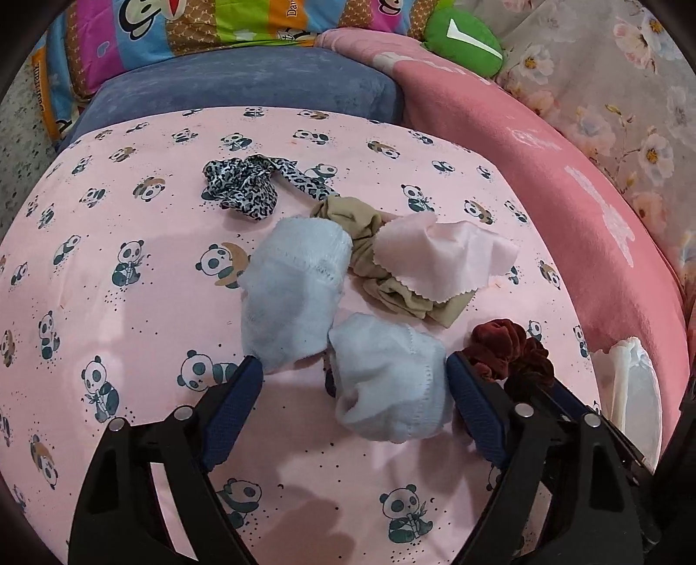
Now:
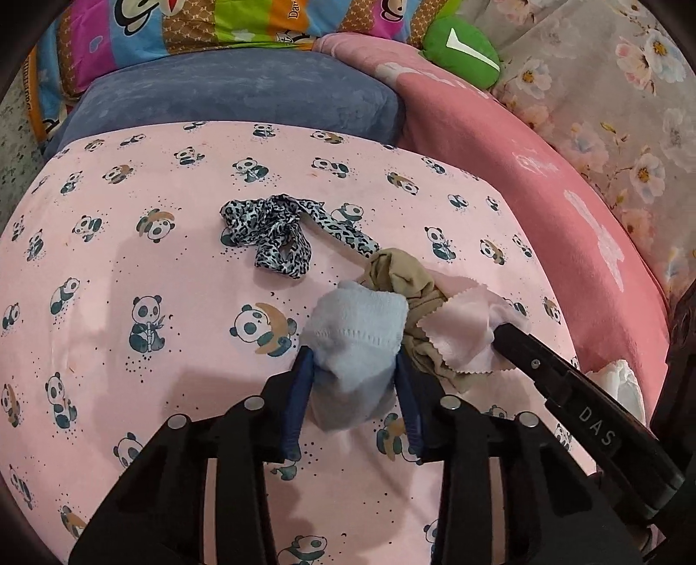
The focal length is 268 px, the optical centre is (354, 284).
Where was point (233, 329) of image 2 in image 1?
[198, 264]
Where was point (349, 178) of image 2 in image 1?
[328, 145]
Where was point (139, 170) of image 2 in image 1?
[140, 149]
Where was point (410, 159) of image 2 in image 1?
[396, 131]
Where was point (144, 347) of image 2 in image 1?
[122, 281]
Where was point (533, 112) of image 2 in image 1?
[538, 98]
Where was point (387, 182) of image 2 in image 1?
[367, 148]
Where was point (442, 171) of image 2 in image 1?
[429, 142]
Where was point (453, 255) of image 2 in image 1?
[431, 210]
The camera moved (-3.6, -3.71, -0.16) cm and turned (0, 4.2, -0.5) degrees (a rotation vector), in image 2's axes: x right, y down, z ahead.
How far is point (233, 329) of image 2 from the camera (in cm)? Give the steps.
Same point in image 1: (198, 264)
Lens distortion: too large to triangulate
Estimated depth: about 13.4 cm
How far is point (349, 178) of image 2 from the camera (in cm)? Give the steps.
Same point in image 1: (328, 145)
Lens distortion: too large to triangulate
Estimated depth: about 23.0 cm
